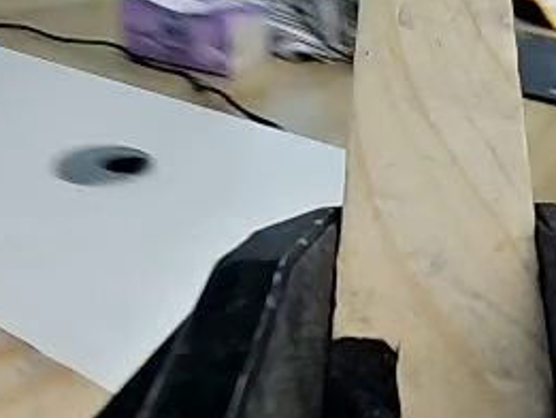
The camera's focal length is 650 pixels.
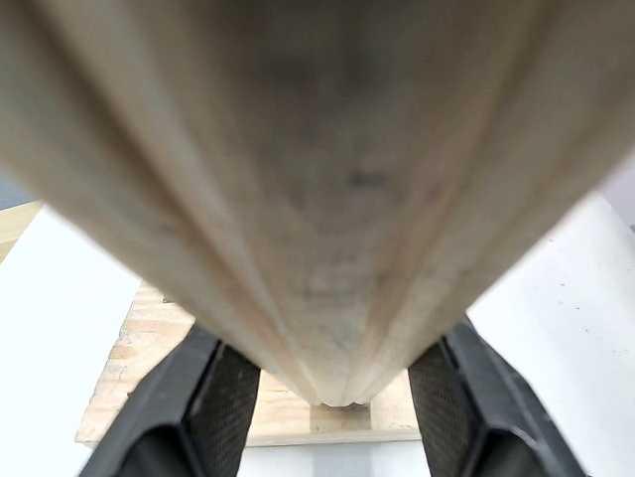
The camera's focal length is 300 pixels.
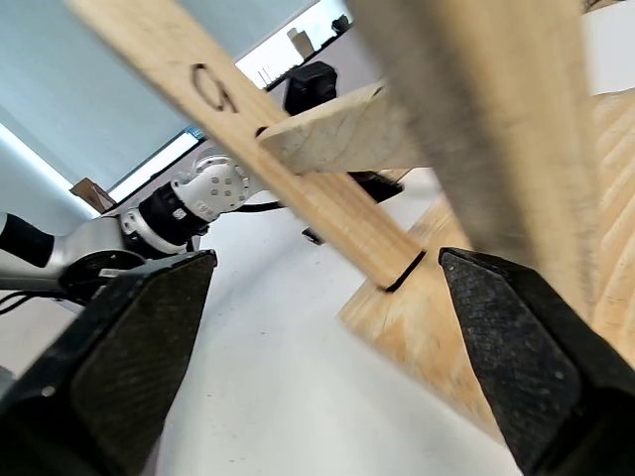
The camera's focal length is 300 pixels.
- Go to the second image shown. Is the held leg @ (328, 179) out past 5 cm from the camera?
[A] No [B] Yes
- A
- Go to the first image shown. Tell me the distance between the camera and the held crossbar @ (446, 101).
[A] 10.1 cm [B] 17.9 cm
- A
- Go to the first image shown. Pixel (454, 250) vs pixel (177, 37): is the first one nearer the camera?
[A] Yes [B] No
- A
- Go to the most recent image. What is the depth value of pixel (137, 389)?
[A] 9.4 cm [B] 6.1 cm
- B
